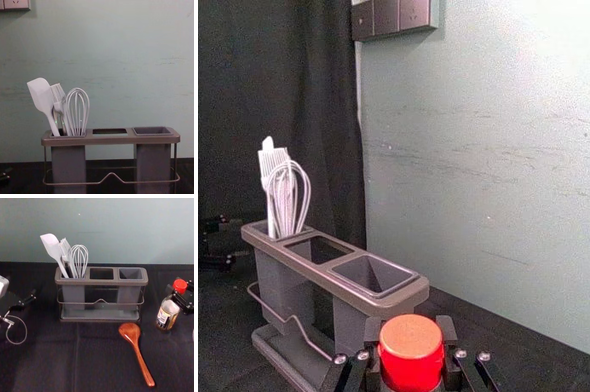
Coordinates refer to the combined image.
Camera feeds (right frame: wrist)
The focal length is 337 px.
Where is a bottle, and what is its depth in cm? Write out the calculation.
Position in the image: (411, 353)
Opposite edges: (379, 359), (444, 352)
Apparent size = √((444 - 379)² + (359 - 352)²) = 65 px
Real size ≈ 2.5 cm
Distance = focal length · real size / apparent size = 337 · 2.5 / 65 = 13.0 cm
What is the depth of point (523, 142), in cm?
70.6
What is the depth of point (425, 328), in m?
0.136
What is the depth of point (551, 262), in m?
0.717
